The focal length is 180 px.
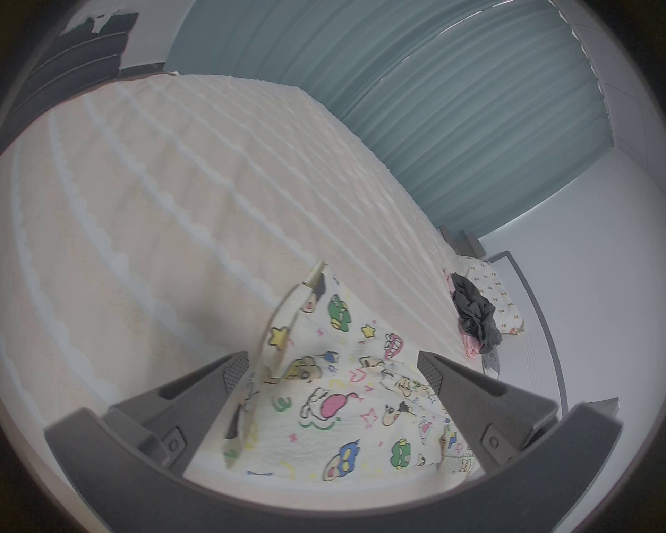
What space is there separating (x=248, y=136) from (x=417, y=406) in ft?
1.776

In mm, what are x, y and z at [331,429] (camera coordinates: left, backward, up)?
(1, -128, -148)

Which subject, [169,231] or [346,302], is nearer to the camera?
[169,231]

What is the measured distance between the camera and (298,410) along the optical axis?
0.129 metres

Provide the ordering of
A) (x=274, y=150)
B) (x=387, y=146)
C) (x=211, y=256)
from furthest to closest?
(x=387, y=146), (x=274, y=150), (x=211, y=256)

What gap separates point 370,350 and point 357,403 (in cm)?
7.2

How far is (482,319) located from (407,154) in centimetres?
118.2

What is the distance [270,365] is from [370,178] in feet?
2.171

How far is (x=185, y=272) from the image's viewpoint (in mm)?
130

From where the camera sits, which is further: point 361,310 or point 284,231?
point 361,310

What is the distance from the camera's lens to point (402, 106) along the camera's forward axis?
0.899 meters

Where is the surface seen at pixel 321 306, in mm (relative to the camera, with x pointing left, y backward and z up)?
(12, -194, -44)

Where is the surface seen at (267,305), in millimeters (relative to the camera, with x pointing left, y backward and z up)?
(65, -171, -38)

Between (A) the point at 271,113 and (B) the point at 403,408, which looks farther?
(A) the point at 271,113

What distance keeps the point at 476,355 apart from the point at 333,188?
2.630ft

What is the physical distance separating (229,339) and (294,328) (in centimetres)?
5.7

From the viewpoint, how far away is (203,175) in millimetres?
179

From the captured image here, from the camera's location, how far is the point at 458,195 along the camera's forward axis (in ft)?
4.206

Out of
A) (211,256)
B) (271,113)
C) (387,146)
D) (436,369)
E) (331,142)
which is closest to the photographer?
(436,369)

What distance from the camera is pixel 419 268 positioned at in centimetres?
53.6

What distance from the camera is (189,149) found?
0.582ft

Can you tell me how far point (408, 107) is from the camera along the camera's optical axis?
893 millimetres

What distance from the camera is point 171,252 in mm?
126
